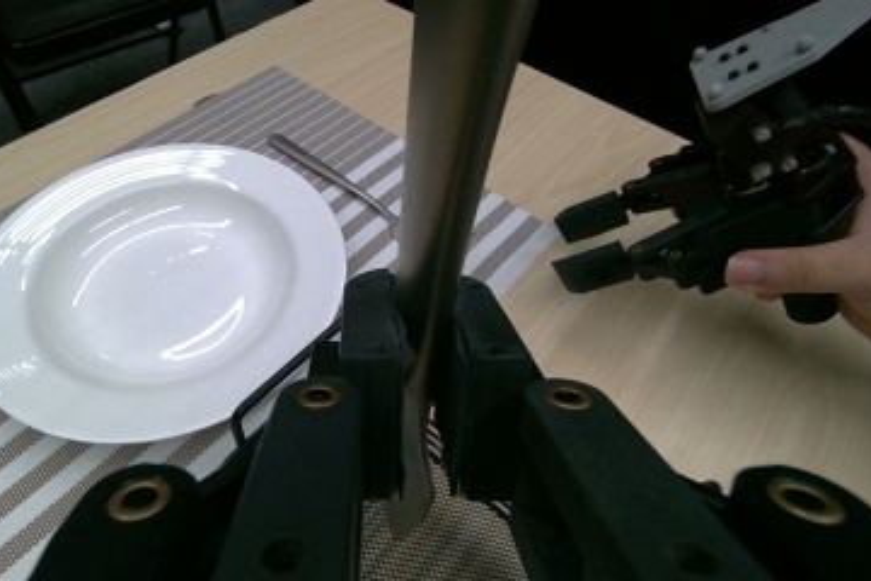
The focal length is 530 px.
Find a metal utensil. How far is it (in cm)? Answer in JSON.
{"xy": [281, 144], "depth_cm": 41.6}
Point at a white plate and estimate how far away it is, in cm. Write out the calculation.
Pixel: (153, 284)
Opposite edges: (10, 416), (283, 166)
Apparent size = √((283 - 10)² + (416 - 166)²) = 370 px
Real size ≈ 20.9 cm
Distance = focal length × real size / apparent size = 530 × 20.9 / 370 = 29.9 cm
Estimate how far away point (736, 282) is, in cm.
24.8
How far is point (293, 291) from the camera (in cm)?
30.5
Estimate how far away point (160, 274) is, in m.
0.330
